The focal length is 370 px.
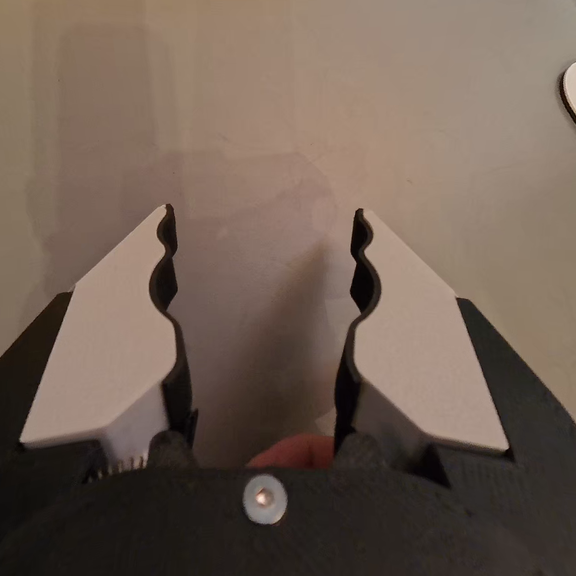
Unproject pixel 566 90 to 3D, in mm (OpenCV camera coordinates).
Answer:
(170, -122, 226)

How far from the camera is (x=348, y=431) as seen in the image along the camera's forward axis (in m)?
0.146

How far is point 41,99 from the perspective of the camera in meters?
0.141

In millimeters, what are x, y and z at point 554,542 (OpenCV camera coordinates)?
(35, 33, 56)

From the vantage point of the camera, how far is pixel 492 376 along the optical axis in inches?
3.01

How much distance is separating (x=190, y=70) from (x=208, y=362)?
0.441 ft

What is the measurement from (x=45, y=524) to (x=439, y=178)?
0.652 ft

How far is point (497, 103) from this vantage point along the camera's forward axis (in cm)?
21.3

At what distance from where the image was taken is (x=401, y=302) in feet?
0.300

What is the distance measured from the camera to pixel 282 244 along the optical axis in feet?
0.525

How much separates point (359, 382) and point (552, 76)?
26.7 cm

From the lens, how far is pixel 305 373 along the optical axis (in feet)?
0.500

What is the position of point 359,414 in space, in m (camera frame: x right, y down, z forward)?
(0.014, 0.024, 0.077)

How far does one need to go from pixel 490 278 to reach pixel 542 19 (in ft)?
0.650

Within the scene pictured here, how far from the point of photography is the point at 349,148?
179 millimetres

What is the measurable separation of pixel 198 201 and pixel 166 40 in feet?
0.280

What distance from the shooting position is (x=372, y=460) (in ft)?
0.203

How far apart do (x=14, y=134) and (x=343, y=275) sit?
0.490 ft
